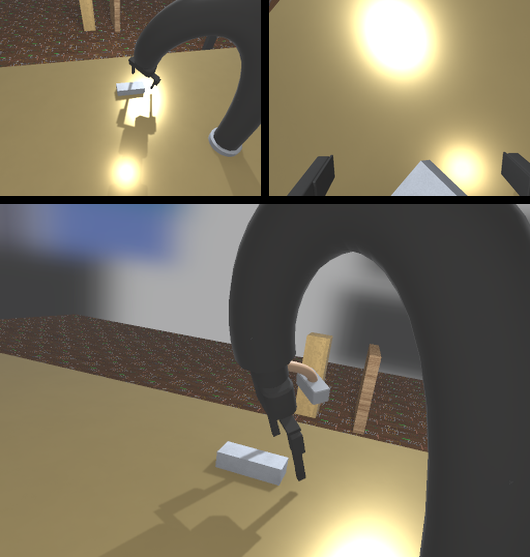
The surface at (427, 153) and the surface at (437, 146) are 0.3 inches apart.
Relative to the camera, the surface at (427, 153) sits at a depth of 5.6 inches.
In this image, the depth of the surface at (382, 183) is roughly 5.8 inches.
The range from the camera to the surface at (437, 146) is 5.6 inches.
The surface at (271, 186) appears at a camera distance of 6.9 inches.
